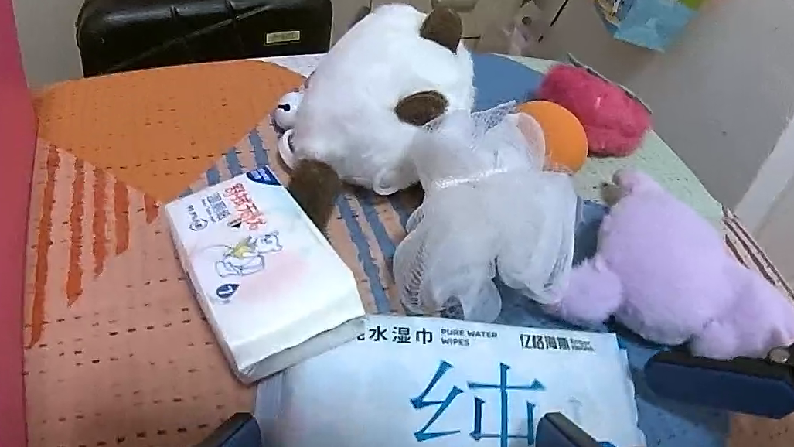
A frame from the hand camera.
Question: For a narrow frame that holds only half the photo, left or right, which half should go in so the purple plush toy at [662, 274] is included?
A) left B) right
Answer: B)

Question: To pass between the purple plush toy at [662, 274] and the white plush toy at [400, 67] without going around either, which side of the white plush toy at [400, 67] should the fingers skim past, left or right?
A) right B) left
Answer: A)

